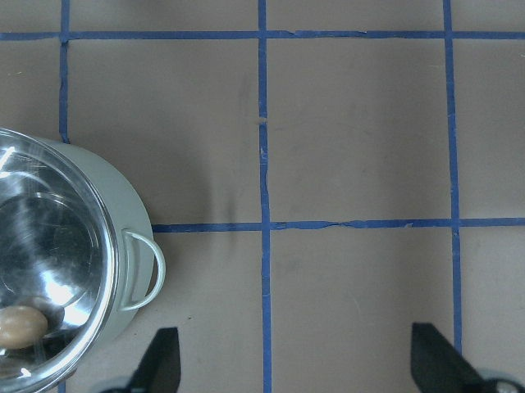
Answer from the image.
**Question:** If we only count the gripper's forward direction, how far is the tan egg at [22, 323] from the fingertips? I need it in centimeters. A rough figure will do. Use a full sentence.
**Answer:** The remaining forward travel before the fingers are even with the tan egg at [22, 323] is 21 cm.

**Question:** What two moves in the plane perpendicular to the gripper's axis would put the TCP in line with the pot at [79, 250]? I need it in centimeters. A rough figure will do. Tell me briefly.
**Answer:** You'd move 21 cm to the left and 3 cm down.

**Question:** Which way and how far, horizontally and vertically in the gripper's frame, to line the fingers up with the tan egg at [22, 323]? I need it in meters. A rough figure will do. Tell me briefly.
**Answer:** You'd move 0.25 m to the left and 0.09 m down.

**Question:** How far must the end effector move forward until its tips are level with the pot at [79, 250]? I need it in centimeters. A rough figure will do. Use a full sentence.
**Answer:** Measured along the approach axis, the fingertips are short of the pot at [79, 250] by 25 cm.

